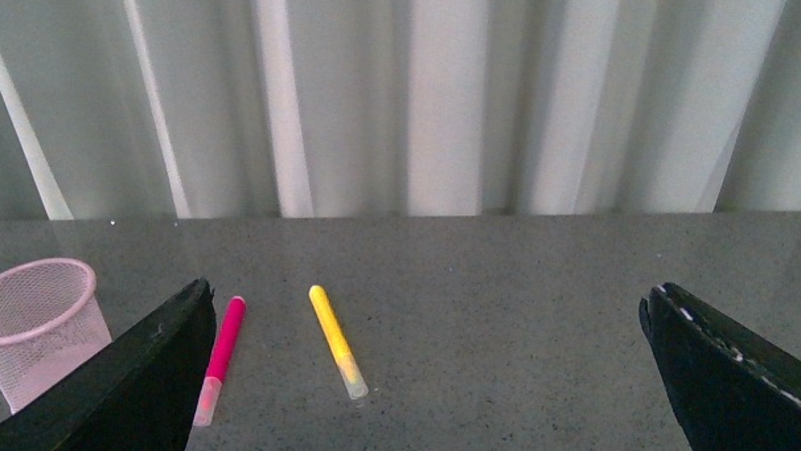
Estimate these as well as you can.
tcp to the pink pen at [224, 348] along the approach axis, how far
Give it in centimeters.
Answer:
Roughly 24.3 cm ahead of the tips.
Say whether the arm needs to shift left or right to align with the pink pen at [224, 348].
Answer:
Left!
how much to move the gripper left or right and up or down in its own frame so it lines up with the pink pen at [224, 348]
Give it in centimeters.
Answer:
Go 14.2 cm to the left and 28.4 cm down.
